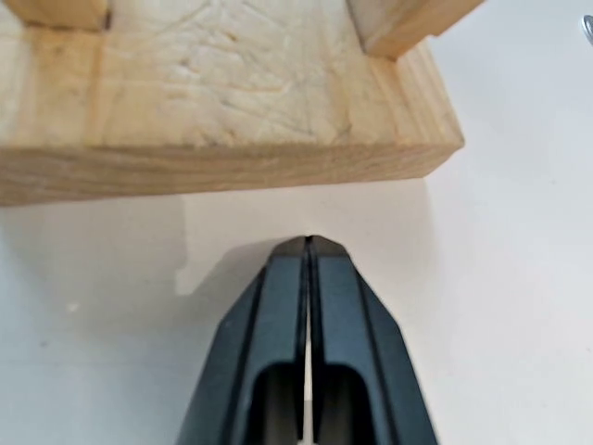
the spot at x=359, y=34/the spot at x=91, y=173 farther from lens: the spot at x=359, y=34
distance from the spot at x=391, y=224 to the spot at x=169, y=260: 8.2 centimetres
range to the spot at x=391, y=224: 11.2 centimetres
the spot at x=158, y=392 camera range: 7.9 centimetres
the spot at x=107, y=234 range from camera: 8.6 centimetres
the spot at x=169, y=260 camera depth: 8.8 centimetres
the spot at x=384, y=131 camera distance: 9.0 centimetres
